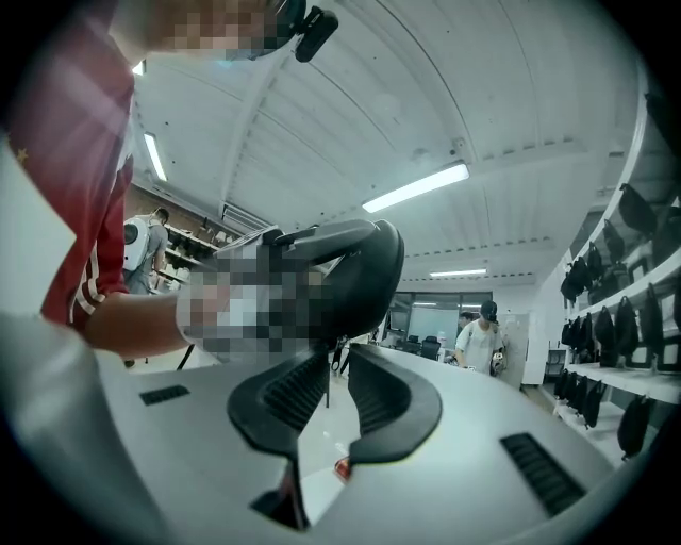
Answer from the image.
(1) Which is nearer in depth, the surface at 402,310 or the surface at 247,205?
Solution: The surface at 247,205.
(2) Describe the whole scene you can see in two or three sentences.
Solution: A person in a red top stands close by on the left, with a hand by a bulky black object just beyond my black ribbed gripper fingers. Behind them is a room with a white ceiling, long bright lights and a few other people. White shelves lined with dark items run along the right side.
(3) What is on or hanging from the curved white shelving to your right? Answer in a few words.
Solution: Rows of black, pouch-like items
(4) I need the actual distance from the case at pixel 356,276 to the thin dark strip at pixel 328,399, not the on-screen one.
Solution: 2.4 m.
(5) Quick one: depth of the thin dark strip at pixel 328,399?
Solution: 1.7 m.
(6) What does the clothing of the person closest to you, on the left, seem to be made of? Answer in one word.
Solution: Fabric
